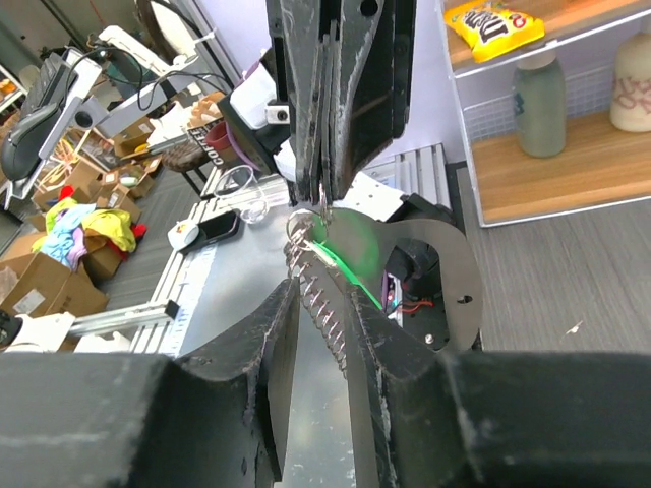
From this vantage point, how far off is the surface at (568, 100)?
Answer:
60.8 cm.
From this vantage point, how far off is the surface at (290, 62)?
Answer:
16.2 cm.
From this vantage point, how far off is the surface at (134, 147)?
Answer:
345.6 cm.
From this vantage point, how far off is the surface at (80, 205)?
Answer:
252.8 cm.
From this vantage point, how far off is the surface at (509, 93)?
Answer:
61.2 cm.
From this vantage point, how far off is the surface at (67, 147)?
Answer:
334.2 cm.
